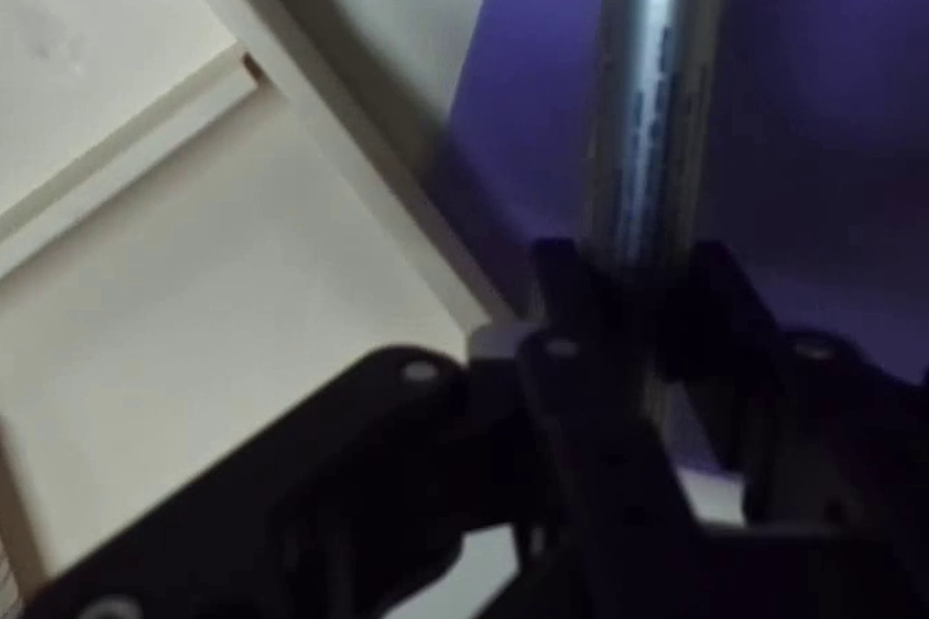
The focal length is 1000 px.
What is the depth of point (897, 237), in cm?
22.8
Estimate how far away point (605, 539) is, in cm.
8.5
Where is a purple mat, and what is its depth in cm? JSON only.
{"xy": [886, 162], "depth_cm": 22.2}
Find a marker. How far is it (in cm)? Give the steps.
Pixel: (653, 94)
Edges: (591, 106), (709, 120)
Size in pixels = sqrt((709 - 591)**2 + (120 - 106)**2) = 119 px
True size ~ 1.8 cm
Distance = focal length * true size / size in pixels = 1000 * 1.8 / 119 = 15.1 cm
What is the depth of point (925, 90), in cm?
21.7
